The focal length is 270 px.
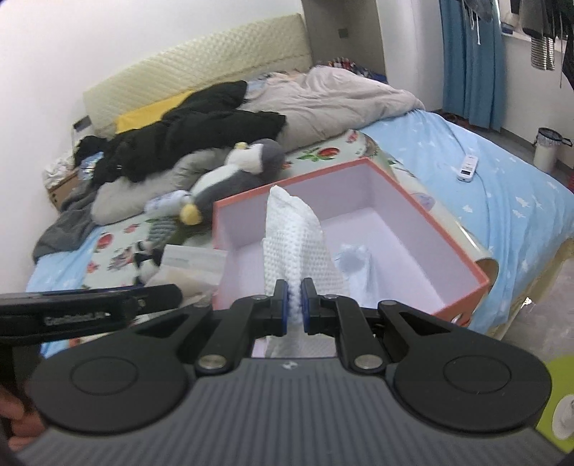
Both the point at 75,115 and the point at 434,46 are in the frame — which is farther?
the point at 434,46

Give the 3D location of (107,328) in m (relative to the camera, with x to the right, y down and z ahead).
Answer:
(-0.097, 0.056, 0.107)

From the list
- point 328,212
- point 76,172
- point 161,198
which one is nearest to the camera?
point 328,212

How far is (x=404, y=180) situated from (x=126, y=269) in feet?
2.148

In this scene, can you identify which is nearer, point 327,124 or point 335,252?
point 335,252

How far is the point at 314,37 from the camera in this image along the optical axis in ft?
5.840

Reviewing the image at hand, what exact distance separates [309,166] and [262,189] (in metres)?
0.293

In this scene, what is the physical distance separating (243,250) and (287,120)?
46.6cm

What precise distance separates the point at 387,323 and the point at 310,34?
2.285 metres

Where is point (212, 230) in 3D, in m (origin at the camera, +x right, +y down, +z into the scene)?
(-0.186, 0.020, 0.612)

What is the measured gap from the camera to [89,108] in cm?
149.0

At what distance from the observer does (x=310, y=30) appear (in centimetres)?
173.2

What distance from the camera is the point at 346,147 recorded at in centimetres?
78.7

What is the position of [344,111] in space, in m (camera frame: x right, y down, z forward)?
(0.186, -0.392, 0.871)

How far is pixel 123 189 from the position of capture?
2.619ft

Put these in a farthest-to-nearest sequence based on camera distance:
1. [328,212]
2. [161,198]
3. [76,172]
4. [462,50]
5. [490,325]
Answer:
[462,50]
[76,172]
[161,198]
[328,212]
[490,325]

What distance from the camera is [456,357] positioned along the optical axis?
0.051 meters

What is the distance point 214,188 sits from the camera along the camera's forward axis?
563mm

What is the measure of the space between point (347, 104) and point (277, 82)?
1.562 feet

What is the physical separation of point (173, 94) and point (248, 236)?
169.8cm

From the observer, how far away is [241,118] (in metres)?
0.721

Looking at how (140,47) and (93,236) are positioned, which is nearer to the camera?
(93,236)

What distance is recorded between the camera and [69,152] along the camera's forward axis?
1.445m
